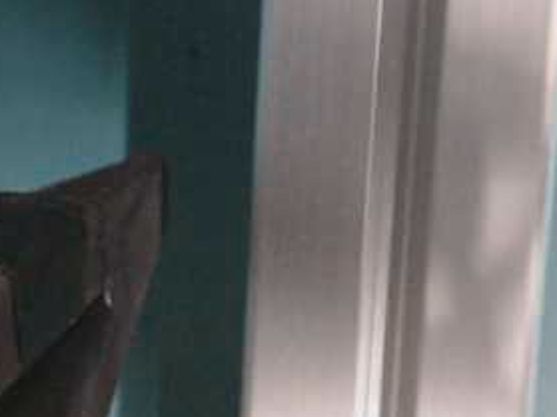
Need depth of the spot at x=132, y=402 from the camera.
Close to 198 millimeters.
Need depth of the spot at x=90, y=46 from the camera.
Close to 183 millimeters.
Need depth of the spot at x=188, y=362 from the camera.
Close to 194 millimeters.
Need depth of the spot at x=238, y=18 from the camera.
Close to 178 millimeters.
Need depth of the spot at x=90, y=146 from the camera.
Close to 187 millimeters.
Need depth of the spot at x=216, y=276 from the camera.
Close to 189 millimeters.
